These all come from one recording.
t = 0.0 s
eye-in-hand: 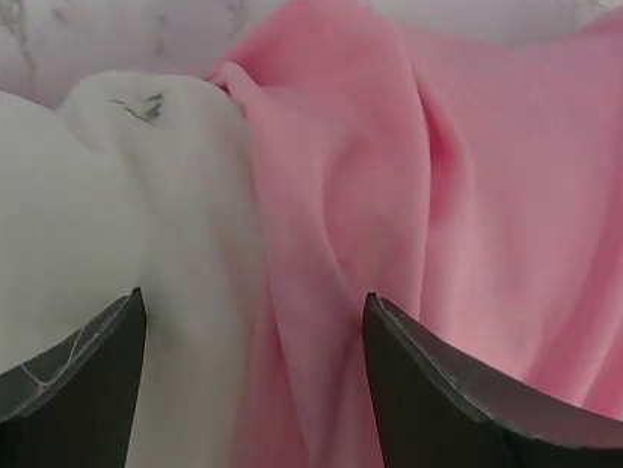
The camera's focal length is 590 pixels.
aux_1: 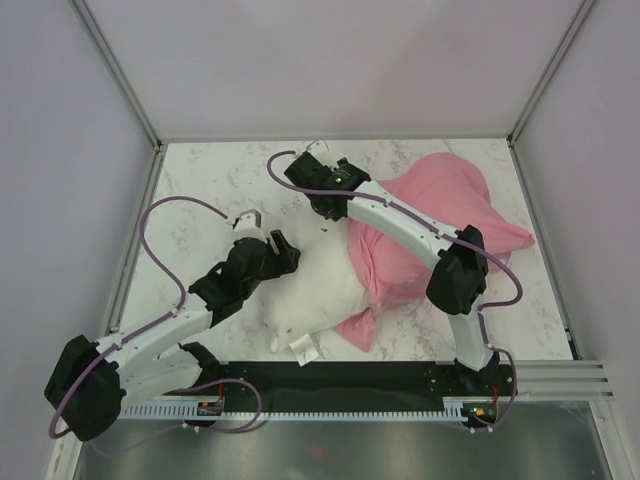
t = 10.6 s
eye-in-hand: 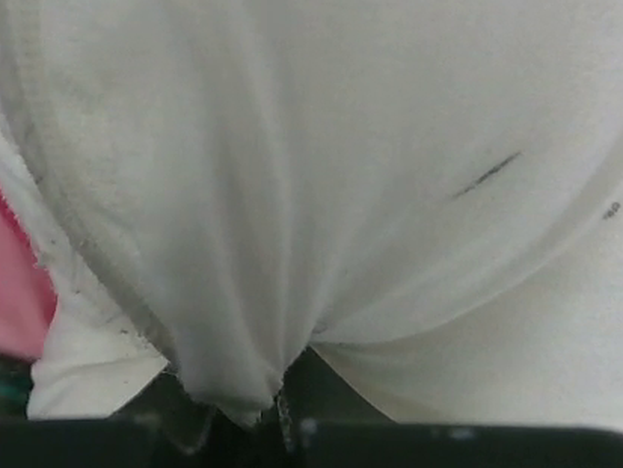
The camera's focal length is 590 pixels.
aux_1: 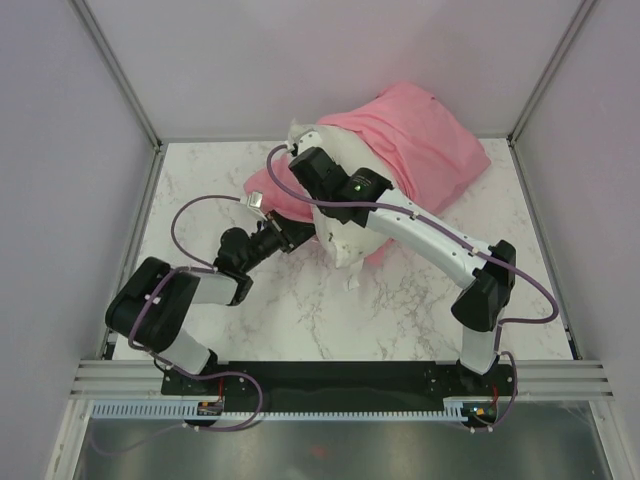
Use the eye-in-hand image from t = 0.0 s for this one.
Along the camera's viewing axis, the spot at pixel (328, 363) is 0.152 m out.
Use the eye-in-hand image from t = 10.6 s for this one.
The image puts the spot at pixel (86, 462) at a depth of 0.032 m.
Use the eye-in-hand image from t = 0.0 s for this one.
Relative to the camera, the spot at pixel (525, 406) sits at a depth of 0.083 m.
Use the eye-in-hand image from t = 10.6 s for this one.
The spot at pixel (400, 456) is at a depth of 0.033 m.
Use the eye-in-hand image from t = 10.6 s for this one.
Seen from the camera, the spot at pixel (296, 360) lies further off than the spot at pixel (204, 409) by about 0.020 m.
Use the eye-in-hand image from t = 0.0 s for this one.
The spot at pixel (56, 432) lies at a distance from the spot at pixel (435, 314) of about 0.115 m.
